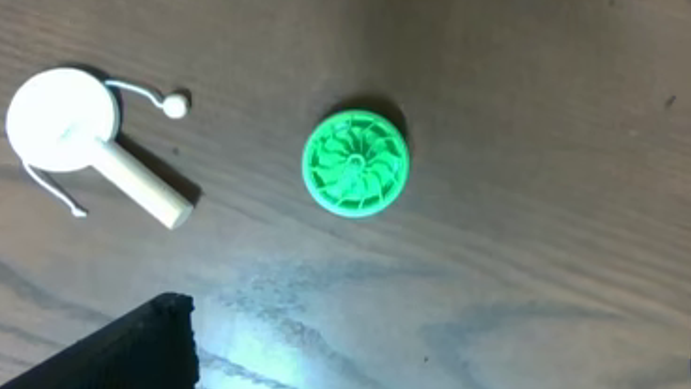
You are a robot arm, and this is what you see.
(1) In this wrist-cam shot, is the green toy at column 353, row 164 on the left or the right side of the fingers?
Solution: left
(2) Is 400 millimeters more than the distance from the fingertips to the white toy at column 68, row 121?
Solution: yep
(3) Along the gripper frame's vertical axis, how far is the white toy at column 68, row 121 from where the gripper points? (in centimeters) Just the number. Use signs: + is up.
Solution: -6.3
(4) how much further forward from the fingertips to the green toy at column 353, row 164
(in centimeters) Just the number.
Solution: 18.5
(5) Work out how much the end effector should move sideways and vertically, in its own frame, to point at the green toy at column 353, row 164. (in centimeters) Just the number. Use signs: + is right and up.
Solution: (-3.9, -8.1)
